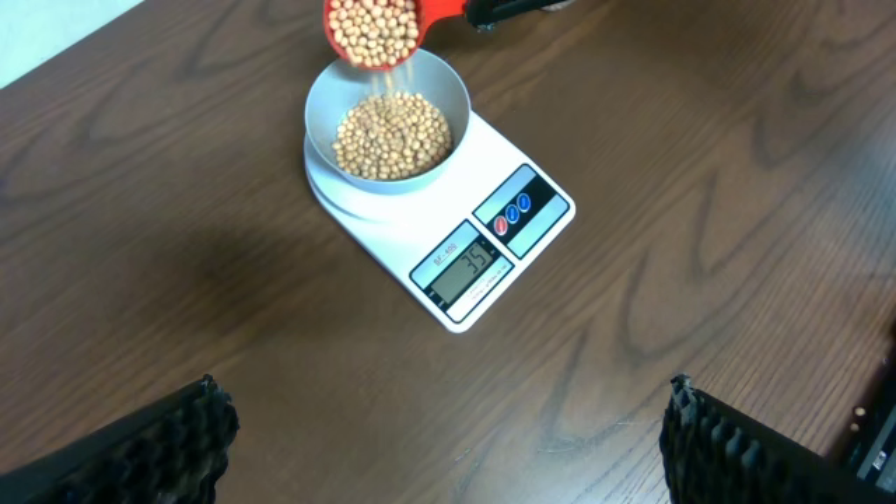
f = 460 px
Distance the end effector must still advance to draw level with the scale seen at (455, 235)?
26.4 cm.
What lateral offset separates the bowl seen at (343, 84) from the gripper's fingertips?
Best guess: 8.5 cm to the left.
Looking at this photo, what's the depth of the bowl seen at (343, 84)?
Roughly 35.4 cm.
How far off are the gripper fingertips from the display?
It's 27.1 cm.
teleop check: sideways distance from claw to the scale?
Approximately 0.3 cm to the right.
